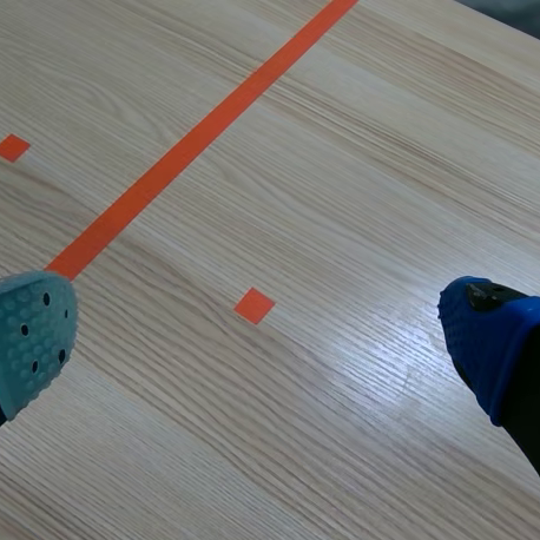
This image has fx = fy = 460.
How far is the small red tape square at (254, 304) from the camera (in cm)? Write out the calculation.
Real size ~ 2.0 cm
Opposite edges: (245, 318), (263, 294)
Apparent size = sqrt((263 - 245)**2 + (318 - 294)**2) = 30 px
Depth = focal length * real size / apparent size = 460 * 2.0 / 30 = 30.7 cm
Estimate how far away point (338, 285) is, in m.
0.318
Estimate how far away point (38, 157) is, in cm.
33.4
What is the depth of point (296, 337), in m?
0.298
